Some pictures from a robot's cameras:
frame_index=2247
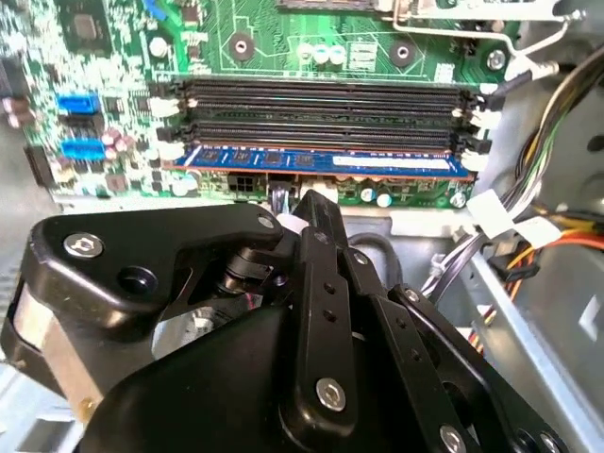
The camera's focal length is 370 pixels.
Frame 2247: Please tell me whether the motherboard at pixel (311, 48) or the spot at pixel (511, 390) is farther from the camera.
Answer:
motherboard at pixel (311, 48)
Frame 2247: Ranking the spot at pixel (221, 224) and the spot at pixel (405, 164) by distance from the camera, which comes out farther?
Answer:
spot at pixel (405, 164)
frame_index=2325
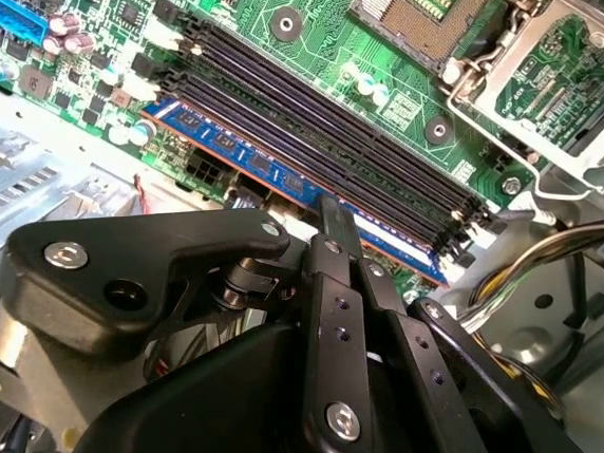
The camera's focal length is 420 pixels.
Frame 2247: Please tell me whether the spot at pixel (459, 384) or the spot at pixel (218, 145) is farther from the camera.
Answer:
spot at pixel (218, 145)
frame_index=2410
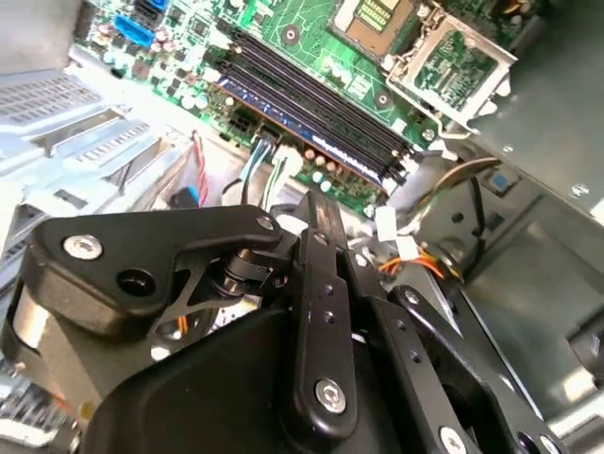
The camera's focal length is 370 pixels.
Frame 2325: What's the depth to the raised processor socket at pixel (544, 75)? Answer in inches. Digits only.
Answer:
6.5
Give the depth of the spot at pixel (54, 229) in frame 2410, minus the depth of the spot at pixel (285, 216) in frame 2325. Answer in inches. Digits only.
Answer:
-4.2
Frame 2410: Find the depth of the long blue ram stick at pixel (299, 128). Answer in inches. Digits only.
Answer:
9.8
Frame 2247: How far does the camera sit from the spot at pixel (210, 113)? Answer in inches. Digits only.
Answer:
7.3
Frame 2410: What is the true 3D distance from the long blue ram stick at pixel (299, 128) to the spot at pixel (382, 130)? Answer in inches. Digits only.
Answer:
2.5
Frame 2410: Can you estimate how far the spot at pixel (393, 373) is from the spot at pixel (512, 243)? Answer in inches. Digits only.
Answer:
11.1
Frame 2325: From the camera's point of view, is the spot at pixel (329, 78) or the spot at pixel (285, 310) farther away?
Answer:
spot at pixel (329, 78)
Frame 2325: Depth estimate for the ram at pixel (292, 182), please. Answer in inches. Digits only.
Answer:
6.5
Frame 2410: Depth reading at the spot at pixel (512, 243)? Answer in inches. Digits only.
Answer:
12.2
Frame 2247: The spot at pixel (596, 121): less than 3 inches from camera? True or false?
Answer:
false
